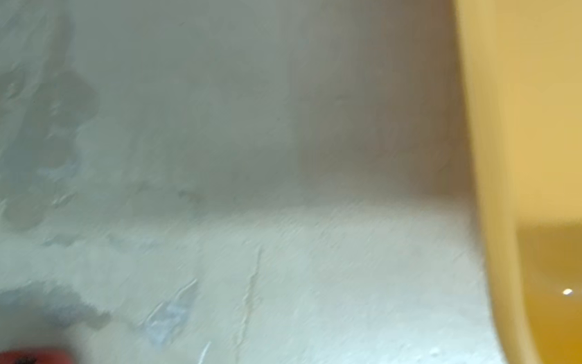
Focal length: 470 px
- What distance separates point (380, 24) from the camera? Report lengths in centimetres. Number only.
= 17.0
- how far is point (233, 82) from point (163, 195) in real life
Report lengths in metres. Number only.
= 0.047
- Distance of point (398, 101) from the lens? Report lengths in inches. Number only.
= 6.7
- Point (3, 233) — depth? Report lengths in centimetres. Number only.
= 20.0
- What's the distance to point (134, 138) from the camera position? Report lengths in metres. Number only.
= 0.189
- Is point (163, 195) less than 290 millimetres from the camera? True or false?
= true
